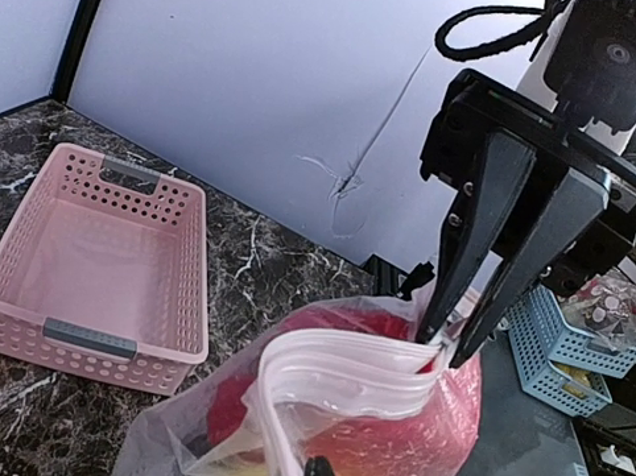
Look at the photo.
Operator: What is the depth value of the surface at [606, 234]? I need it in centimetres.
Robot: 16.1 centimetres
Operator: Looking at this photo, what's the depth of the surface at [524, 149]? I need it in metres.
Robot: 0.152 metres
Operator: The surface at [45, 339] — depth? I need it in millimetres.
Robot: 331 millimetres
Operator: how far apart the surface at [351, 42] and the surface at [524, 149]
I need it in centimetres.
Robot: 63.8 centimetres
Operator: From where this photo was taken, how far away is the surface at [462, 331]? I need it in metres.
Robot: 0.144 metres
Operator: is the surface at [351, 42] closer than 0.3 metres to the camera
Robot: No
